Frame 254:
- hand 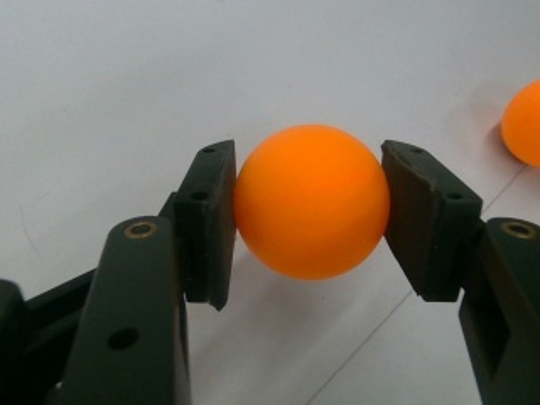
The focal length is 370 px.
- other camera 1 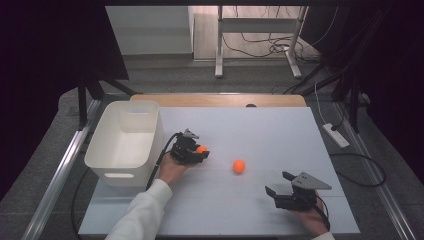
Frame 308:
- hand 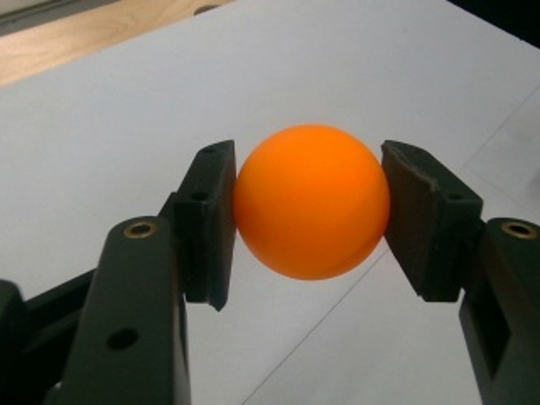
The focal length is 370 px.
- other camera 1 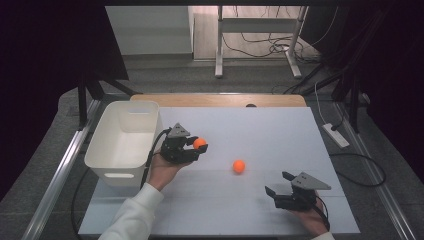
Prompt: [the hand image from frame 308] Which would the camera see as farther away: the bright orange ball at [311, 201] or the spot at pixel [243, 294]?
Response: the spot at pixel [243, 294]

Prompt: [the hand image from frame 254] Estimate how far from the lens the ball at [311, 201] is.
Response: approx. 85 mm

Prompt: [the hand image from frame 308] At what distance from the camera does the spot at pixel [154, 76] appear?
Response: approx. 321 mm

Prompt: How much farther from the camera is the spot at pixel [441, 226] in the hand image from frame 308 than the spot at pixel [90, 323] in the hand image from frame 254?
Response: 25 mm

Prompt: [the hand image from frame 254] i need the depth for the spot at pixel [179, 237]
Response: approx. 83 mm

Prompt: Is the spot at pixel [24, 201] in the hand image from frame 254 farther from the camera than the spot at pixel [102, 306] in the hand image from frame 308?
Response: yep

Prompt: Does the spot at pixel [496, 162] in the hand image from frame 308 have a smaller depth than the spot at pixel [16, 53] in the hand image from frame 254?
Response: nope

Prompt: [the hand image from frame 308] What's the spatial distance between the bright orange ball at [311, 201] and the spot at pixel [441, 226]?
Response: approx. 30 mm

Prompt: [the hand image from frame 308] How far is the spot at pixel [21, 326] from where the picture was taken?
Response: approx. 64 mm

